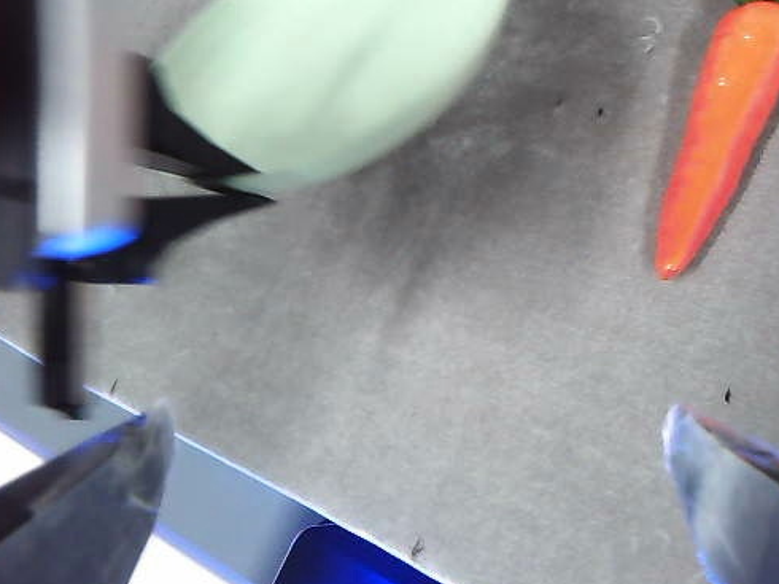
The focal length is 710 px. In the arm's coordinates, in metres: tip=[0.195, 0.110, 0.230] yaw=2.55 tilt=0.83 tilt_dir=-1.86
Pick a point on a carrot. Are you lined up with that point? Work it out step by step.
Carrot: pixel (724, 131)
Going straight down, the gripper lands at: (566, 531)
Error right in the picture ≈ 0.089 m
Error up in the picture ≈ 0.173 m
Picture right, in the arm's axes = (cos(yaw), sin(yaw)) = (cos(2.55), sin(2.55)) = (-0.830, 0.558)
Picture up, in the arm's axes = (-sin(yaw), cos(yaw)) = (-0.558, -0.830)
Move = error right × picture right + error up × picture up = 0.089 × (-0.830, 0.558) + 0.173 × (-0.558, -0.830) = (-0.170, -0.094) m
Target = tip + move = (0.195, 0.110) + (-0.170, -0.094) = (0.025, 0.016) m
Length of the move = √((-0.170)² + (-0.094)²) = 0.194 m
Lined up (within 0.02 m)? 0.194 ≥ 0.02, so no
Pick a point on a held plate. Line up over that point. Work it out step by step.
Held plate: pixel (342, 37)
Going straight down, the gripper lands at: (566, 531)
Error right in the picture ≈ -0.088 m
Error up in the picture ≈ 0.236 m
Picture right, in the arm's axes = (cos(yaw), sin(yaw)) = (cos(2.55), sin(2.55)) = (-0.830, 0.558)
Picture up, in the arm's axes = (-sin(yaw), cos(yaw)) = (-0.558, -0.830)
Move = error right × picture right + error up × picture up = -0.088 × (-0.830, 0.558) + 0.236 × (-0.558, -0.830) = (-0.059, -0.245) m
Target = tip + move = (0.195, 0.110) + (-0.059, -0.245) = (0.136, -0.135) m
Length of the move = √((-0.059)² + (-0.245)²) = 0.252 m
Lined up before moving (within 0.02 m)? 0.252 ≥ 0.02, so no
